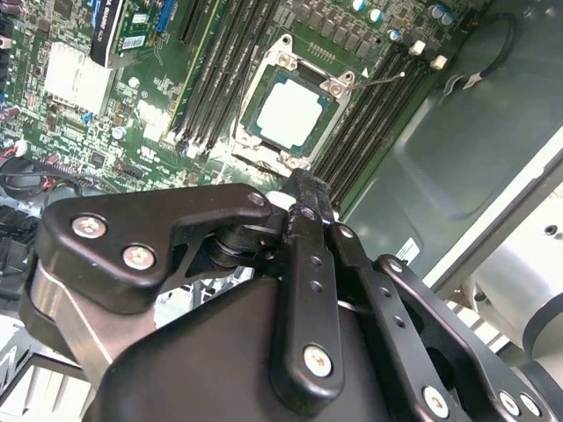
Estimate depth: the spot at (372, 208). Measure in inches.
11.4 inches
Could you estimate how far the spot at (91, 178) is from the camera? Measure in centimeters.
31.8 centimeters
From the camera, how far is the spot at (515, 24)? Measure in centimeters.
21.4 centimeters
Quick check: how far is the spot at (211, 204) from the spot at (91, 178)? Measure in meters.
0.268 meters
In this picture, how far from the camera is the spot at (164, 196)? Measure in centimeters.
9.2 centimeters
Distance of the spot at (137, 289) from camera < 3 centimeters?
no
